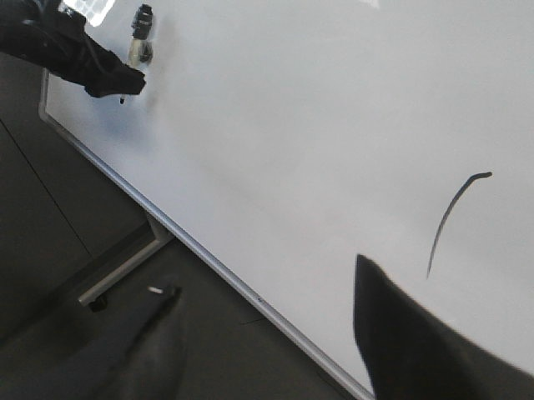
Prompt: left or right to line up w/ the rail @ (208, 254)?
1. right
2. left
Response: 2

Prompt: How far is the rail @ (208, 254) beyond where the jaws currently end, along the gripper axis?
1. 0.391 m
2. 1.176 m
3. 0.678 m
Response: 1

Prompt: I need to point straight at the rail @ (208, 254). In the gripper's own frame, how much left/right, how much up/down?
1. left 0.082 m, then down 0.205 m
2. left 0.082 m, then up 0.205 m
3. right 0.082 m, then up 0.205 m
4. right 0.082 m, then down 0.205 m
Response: 1

